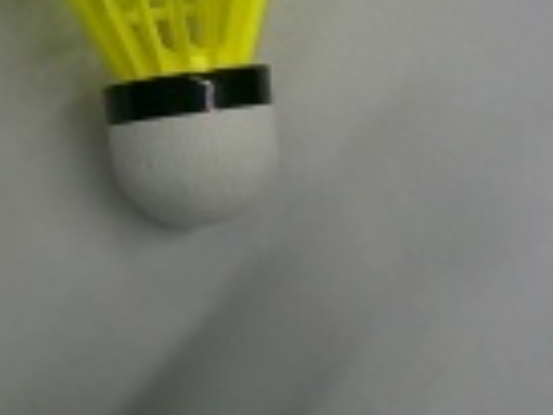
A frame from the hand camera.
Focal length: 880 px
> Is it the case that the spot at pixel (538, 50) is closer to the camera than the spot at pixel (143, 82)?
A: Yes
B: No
B
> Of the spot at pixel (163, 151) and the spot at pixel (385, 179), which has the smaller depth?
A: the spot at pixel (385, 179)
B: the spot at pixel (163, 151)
B
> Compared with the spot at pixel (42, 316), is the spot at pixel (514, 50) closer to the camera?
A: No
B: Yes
A
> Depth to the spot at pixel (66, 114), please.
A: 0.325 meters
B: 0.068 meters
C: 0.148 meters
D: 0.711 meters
C
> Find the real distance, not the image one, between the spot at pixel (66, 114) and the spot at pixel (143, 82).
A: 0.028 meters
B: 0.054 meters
A
